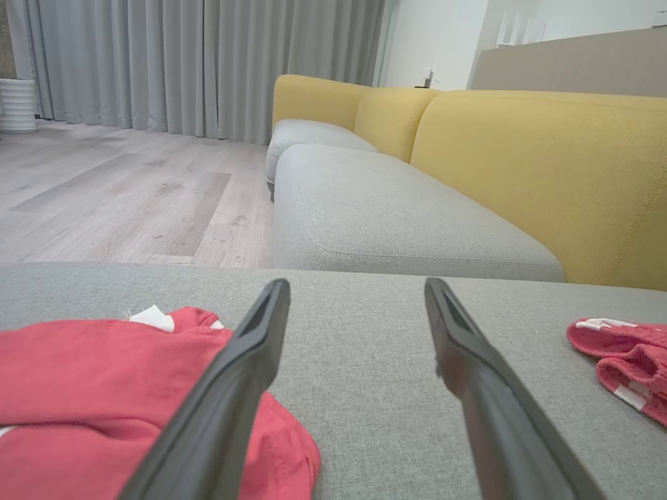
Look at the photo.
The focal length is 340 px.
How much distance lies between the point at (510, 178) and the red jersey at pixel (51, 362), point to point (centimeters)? approximately 100.2 cm
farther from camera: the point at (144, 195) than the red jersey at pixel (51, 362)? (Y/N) Y
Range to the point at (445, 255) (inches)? approximately 23.3 in
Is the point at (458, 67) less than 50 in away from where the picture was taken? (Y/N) N
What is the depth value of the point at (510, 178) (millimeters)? approximately 906 mm
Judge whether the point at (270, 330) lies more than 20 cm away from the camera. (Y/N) N
